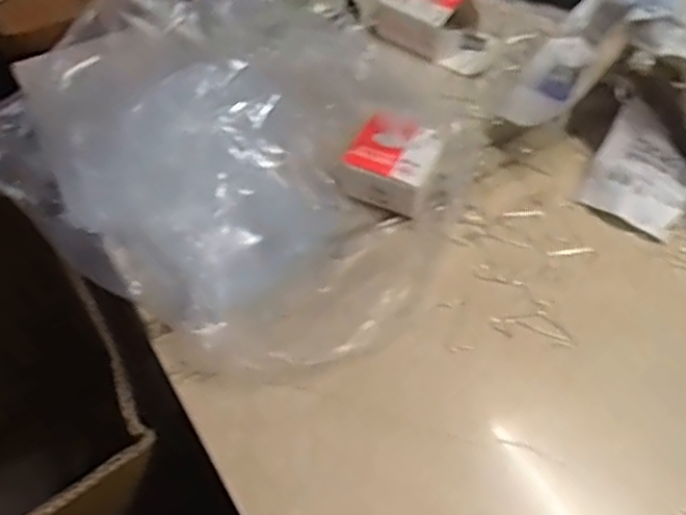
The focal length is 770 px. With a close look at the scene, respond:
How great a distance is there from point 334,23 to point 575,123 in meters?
0.191

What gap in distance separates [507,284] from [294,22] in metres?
0.255

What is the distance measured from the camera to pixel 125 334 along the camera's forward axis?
0.818m

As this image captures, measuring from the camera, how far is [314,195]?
1.480ft

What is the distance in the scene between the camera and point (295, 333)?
0.442 meters

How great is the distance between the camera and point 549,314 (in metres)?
0.456

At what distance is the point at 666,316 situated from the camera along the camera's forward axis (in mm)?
454

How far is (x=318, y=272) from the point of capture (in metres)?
0.473

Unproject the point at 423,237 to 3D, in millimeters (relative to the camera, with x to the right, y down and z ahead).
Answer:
(51, -12, 482)

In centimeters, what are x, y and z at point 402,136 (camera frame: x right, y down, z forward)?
(3.9, -7.6, 49.6)

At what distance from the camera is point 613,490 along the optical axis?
38.9 centimetres

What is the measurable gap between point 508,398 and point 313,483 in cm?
11.6

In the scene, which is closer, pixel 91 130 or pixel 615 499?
pixel 615 499

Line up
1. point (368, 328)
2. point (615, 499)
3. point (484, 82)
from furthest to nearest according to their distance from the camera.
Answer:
point (484, 82) → point (368, 328) → point (615, 499)

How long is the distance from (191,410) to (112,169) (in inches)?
6.06

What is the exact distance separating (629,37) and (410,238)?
183 mm

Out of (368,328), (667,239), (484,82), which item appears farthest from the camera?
(484,82)

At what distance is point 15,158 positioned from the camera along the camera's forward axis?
0.505m

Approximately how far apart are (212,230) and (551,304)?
205mm

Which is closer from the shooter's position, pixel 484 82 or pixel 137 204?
pixel 137 204

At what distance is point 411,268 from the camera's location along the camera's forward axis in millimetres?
463

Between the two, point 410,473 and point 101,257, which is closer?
point 410,473

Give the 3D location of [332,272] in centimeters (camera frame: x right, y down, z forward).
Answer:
(-0.6, 0.9, 47.2)
